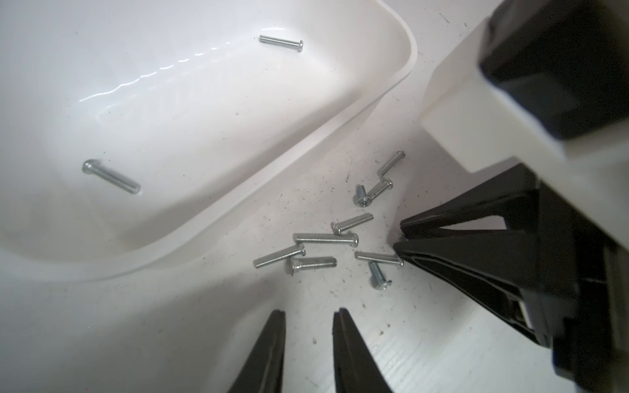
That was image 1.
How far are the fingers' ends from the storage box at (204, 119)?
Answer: The straight-line distance between the gripper tips and the storage box at (204, 119) is 15.5 cm.
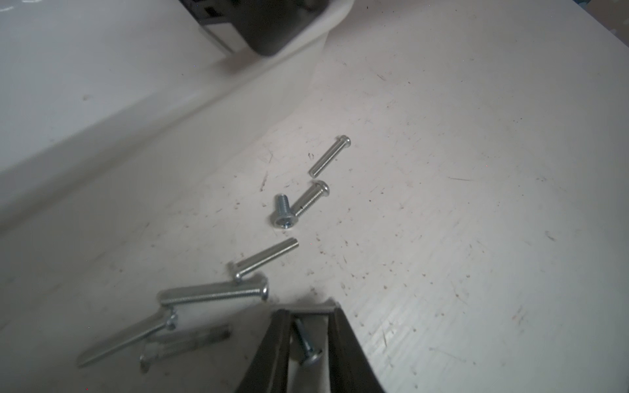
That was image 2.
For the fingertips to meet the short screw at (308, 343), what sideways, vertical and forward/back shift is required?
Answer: The hand-frame displacement from the fingertips to the short screw at (308, 343) is 0.1 cm left, 1.1 cm down and 0.4 cm back.
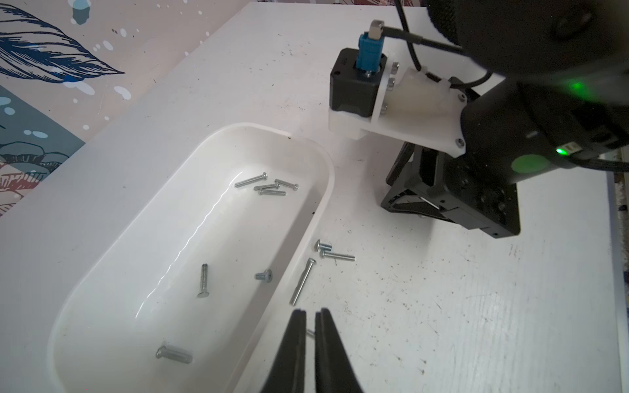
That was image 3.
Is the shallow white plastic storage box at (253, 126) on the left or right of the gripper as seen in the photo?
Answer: In the photo, the shallow white plastic storage box at (253, 126) is found to the left of the gripper.
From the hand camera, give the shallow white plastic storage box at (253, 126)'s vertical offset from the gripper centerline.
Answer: For the arm to point straight at the shallow white plastic storage box at (253, 126), its up/down shift in the gripper's own frame is 3.8 cm up.
